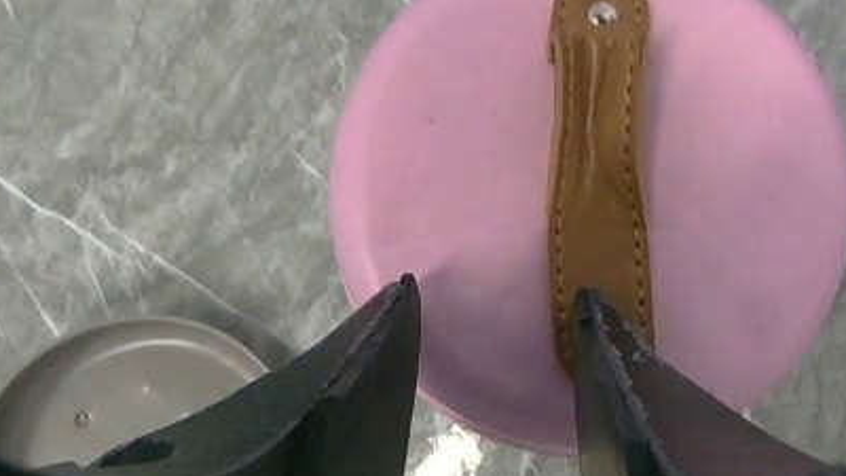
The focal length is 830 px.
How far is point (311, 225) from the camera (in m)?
0.338
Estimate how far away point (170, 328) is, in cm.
31.2
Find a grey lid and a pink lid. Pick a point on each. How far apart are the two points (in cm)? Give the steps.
Grey lid: pixel (115, 381), depth ~ 31.2 cm
Pink lid: pixel (438, 178), depth ~ 16.5 cm
Difference across the image ~ 15.6 cm
Depth difference = 31.2 - 16.5 = 14.7 cm
Distance = sqrt(difference across the image**2 + depth difference**2) = sqrt(15.6**2 + 14.7**2) = 21.4 cm
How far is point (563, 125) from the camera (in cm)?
15.6
